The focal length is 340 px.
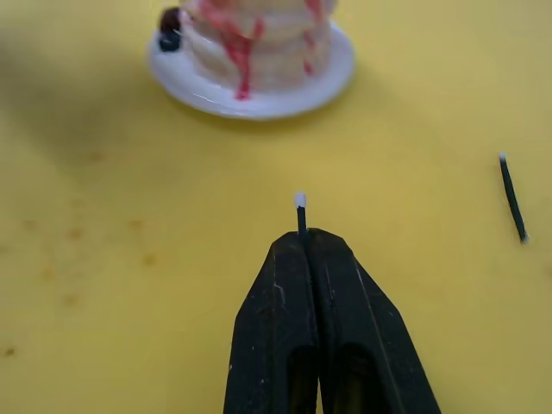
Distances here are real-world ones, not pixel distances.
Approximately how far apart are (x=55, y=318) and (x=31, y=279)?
0.068 ft

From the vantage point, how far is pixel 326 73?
18.2 centimetres

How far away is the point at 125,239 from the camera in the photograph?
0.471 ft

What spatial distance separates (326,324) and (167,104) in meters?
0.163

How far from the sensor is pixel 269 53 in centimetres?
15.7

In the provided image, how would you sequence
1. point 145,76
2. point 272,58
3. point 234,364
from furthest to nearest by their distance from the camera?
point 145,76 > point 272,58 > point 234,364

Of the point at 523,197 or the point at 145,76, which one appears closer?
the point at 523,197

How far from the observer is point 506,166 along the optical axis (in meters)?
0.170

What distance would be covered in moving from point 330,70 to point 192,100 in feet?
0.251

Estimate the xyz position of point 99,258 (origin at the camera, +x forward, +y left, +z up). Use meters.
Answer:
(0.139, 0.074, -0.021)

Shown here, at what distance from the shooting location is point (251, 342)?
60mm

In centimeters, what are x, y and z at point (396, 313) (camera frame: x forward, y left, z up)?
(6.7, -2.4, -2.1)

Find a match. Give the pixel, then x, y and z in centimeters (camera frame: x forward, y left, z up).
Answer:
[301,213], at (10.9, -0.8, -0.2)

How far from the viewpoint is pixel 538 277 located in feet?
0.467

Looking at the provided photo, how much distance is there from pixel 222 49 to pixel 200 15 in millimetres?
17

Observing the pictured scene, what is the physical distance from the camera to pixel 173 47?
188 millimetres

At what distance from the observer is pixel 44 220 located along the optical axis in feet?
0.480

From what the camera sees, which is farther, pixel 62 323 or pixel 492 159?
pixel 492 159
